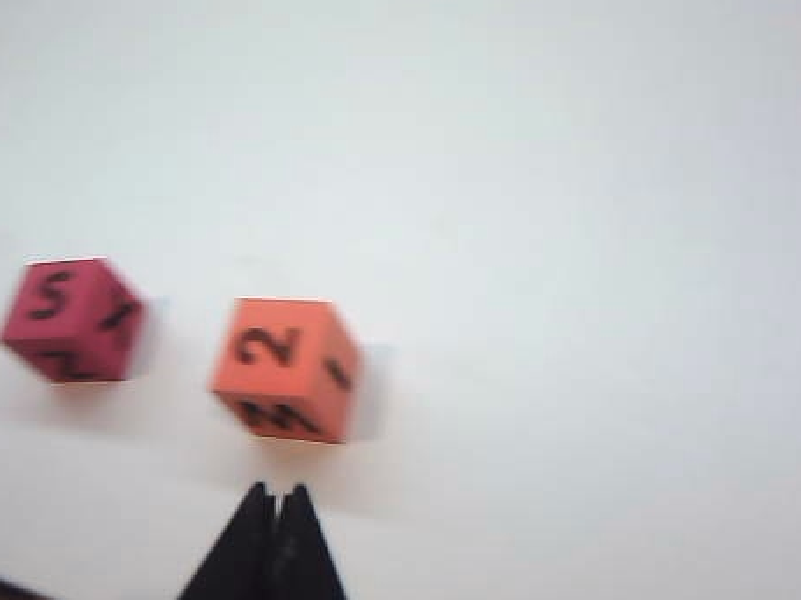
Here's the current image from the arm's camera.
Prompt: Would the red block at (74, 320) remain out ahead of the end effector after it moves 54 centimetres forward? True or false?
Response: False

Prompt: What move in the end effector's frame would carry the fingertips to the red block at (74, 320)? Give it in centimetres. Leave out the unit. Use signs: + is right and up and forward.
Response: -14.4, -18.7, 26.2

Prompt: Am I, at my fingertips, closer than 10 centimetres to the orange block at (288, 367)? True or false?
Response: False

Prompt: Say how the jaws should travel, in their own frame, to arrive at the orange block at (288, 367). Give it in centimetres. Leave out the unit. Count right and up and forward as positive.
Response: -2.6, -17.0, 20.9

